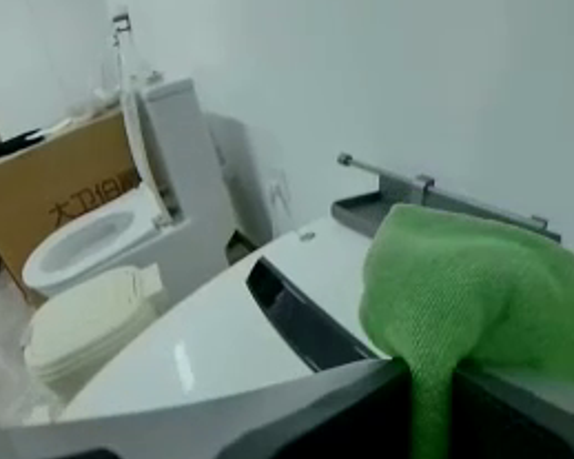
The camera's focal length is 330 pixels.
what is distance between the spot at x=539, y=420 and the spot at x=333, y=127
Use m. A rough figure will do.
0.51 m.
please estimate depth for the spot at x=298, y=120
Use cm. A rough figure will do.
61 cm.
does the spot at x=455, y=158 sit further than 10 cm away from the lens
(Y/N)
Y.
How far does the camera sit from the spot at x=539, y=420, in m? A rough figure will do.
0.05 m.
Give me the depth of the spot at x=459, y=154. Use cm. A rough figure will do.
31 cm.
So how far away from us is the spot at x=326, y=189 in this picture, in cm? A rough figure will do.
63 cm.
